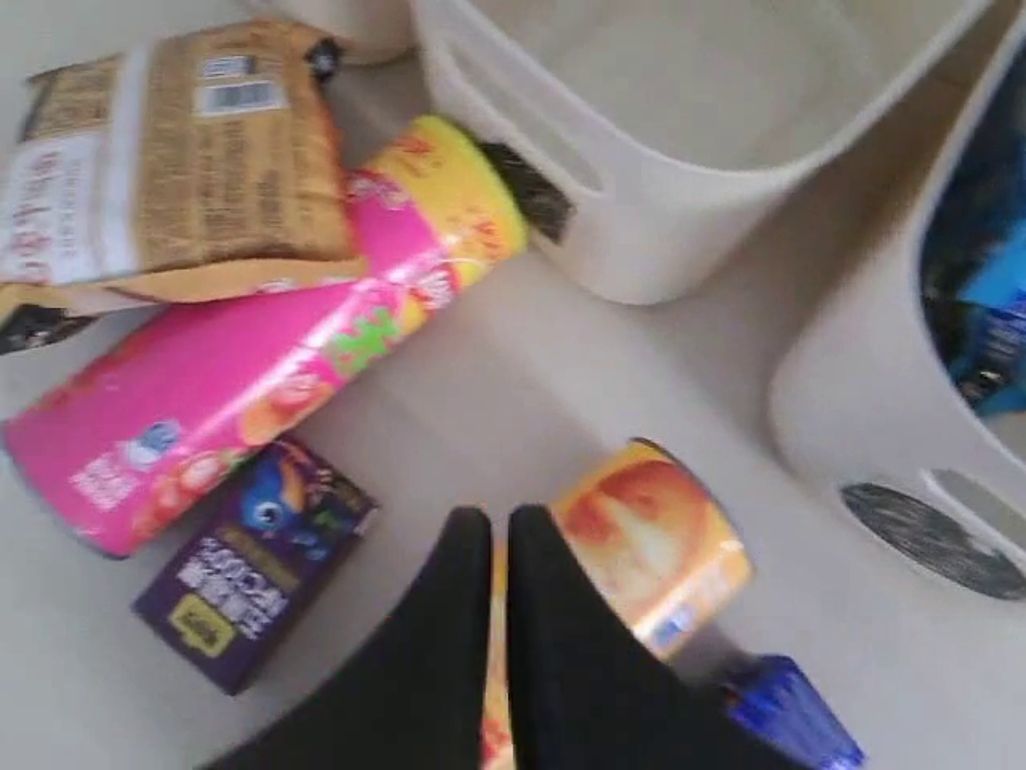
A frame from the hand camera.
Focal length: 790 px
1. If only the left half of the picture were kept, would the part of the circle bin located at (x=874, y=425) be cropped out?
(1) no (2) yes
2
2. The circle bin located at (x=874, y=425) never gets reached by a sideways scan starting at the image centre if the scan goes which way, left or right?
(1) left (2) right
1
